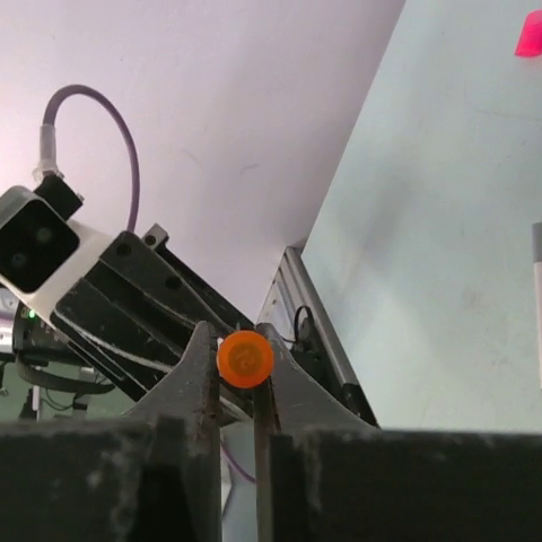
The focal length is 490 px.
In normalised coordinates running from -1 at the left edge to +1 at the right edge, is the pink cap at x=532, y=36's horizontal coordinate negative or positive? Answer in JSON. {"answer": "positive"}
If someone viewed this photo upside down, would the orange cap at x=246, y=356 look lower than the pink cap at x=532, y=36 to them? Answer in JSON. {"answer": "no"}
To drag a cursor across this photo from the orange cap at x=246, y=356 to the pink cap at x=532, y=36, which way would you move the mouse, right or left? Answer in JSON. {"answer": "right"}
